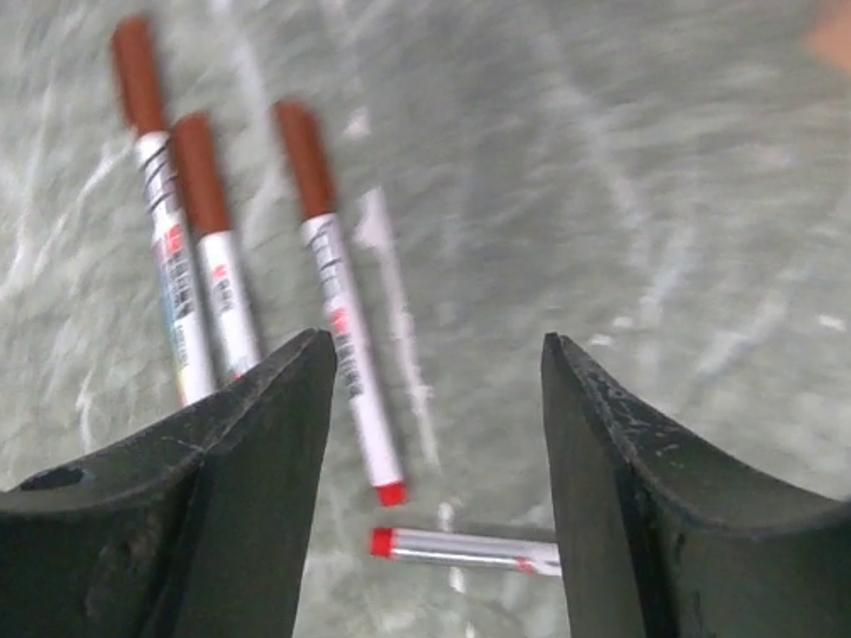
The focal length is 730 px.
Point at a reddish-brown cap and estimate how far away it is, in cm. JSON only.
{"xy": [193, 146], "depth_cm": 24.7}
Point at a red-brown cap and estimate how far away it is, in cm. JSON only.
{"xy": [134, 53], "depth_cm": 24.7}
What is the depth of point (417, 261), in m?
0.26
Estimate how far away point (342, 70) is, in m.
0.27
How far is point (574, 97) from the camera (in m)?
0.28
